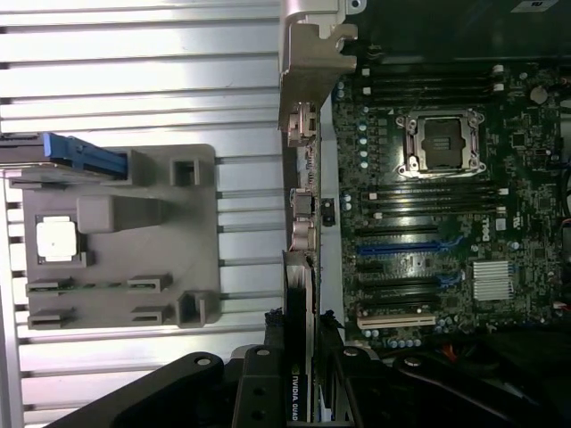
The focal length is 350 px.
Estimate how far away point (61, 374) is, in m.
0.412
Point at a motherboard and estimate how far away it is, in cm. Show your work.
Position in the image: (449, 152)
Opposite edges: (447, 66), (447, 333)
Span in the image = 333 - 66 = 267 px
Real span ≈ 30.3 cm
Distance = focal length · real span / span in the image = 350 · 30.3 / 267 = 39.7 cm
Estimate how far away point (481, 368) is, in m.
0.340
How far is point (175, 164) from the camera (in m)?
0.364
